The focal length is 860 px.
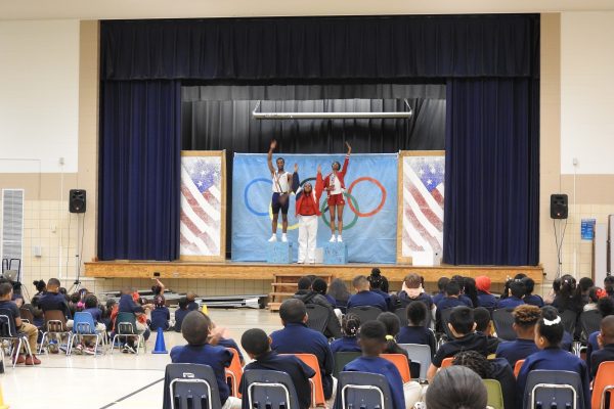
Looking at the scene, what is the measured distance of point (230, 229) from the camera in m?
20.8

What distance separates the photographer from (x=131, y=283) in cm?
2030

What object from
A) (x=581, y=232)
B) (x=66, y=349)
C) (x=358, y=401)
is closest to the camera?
(x=358, y=401)

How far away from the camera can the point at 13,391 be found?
32.0ft

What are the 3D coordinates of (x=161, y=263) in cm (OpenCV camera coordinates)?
(-325, 131, 1917)

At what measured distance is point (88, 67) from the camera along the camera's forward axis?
19969 millimetres

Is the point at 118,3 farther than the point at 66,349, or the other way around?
the point at 118,3

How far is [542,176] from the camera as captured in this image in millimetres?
18859

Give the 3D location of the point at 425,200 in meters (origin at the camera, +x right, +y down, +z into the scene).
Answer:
(2.71, -0.08, 19.72)

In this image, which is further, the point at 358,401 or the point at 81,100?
the point at 81,100

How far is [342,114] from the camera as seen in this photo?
20.2 meters

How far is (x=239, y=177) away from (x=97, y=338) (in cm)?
848

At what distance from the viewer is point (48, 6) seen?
19047mm

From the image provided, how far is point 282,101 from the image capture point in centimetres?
2102

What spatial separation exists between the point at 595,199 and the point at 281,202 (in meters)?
6.81

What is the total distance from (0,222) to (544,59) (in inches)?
508

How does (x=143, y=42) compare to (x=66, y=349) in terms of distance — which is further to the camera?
(x=143, y=42)

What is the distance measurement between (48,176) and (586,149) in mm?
12167

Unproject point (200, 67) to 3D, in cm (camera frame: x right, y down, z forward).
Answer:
(-244, -311, 1959)

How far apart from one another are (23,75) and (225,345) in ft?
47.9

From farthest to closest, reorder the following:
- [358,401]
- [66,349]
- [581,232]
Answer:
[581,232]
[66,349]
[358,401]

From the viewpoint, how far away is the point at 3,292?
11.2 metres

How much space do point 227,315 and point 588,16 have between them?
10151 mm
